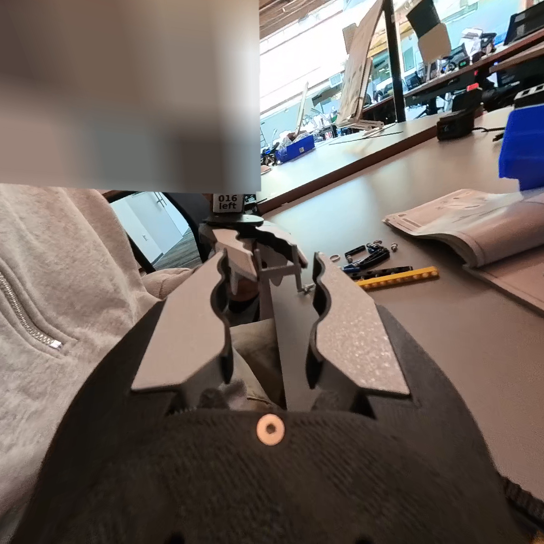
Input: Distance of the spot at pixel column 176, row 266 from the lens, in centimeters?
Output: 352 centimeters
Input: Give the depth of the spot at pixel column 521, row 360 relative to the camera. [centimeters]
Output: 14 centimeters
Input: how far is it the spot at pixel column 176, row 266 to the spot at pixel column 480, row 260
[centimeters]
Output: 371 centimeters
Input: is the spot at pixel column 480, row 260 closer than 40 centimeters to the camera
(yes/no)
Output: Yes
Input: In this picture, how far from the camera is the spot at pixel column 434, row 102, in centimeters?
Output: 248 centimeters
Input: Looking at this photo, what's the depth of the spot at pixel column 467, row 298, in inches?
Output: 8 inches
